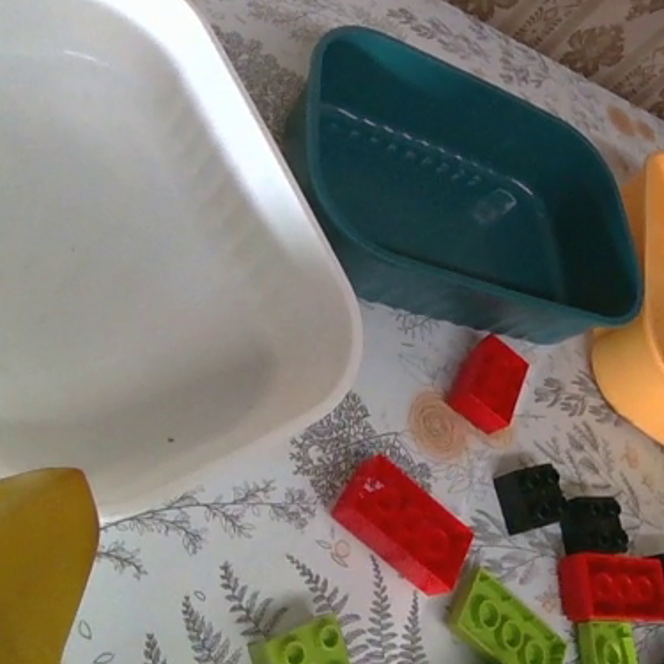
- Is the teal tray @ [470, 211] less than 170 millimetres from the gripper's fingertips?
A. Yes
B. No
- B. No
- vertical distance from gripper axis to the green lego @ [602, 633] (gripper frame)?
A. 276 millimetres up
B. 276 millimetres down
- B. 276 millimetres down
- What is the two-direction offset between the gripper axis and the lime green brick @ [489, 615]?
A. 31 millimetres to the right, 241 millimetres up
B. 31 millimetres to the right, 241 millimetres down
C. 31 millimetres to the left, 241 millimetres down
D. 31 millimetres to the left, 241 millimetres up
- B. 31 millimetres to the right, 241 millimetres down
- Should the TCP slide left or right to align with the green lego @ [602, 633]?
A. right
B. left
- A. right
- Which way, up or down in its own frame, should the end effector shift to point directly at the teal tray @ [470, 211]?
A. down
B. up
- A. down
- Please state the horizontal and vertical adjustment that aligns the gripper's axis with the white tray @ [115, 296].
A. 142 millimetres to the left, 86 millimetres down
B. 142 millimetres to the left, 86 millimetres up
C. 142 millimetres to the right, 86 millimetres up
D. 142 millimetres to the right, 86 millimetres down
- A. 142 millimetres to the left, 86 millimetres down
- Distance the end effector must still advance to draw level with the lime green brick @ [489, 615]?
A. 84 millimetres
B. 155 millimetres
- B. 155 millimetres
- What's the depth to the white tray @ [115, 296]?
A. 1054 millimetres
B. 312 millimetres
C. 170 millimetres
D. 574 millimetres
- B. 312 millimetres
